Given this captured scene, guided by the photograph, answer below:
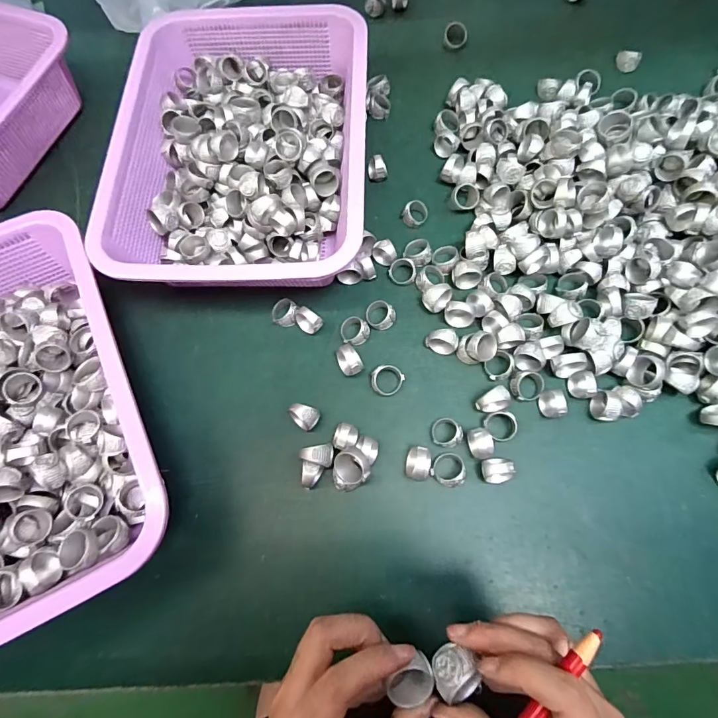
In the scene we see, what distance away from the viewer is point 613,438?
35.0cm

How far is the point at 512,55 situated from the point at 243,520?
576 mm

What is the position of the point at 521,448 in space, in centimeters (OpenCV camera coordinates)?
(13.4, 7.4, 35.2)

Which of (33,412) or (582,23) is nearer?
(33,412)

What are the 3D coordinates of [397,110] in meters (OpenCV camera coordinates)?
(0.042, -0.275, 0.472)

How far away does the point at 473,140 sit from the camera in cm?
44.6

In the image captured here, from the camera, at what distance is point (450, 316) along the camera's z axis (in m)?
0.383

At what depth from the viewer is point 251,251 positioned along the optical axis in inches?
15.90

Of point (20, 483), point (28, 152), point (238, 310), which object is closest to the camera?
point (20, 483)

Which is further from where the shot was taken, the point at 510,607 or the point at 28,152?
the point at 28,152

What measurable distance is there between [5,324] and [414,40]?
51.6 cm

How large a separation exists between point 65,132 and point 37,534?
0.439 meters

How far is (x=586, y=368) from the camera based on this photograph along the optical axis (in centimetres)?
35.6

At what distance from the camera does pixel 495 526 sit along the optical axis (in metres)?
0.334

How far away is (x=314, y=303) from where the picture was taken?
0.400 metres

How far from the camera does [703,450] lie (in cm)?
34.6

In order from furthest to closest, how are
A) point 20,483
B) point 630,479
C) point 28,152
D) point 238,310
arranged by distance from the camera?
point 28,152 → point 238,310 → point 630,479 → point 20,483

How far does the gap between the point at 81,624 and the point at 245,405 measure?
0.199 meters

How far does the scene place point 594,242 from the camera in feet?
1.250

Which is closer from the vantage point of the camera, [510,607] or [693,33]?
[510,607]

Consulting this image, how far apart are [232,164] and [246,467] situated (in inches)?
10.74

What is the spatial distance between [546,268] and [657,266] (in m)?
0.086

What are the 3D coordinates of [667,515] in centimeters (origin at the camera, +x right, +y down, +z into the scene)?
(23.7, 12.1, 32.8)
